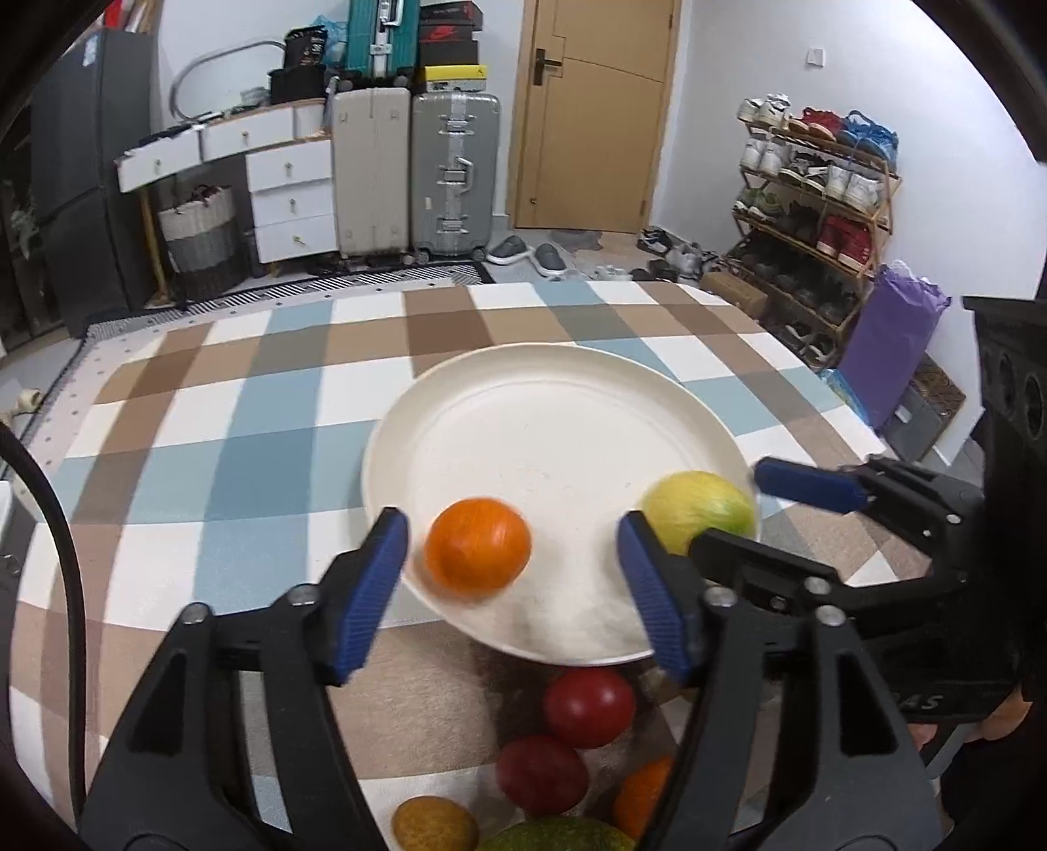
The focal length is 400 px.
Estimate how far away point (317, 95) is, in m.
1.18
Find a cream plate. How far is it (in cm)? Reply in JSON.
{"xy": [557, 419], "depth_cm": 26.9}
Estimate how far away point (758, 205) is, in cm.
139.4
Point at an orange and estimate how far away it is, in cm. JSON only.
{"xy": [478, 554], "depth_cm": 15.3}
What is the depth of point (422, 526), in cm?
19.6
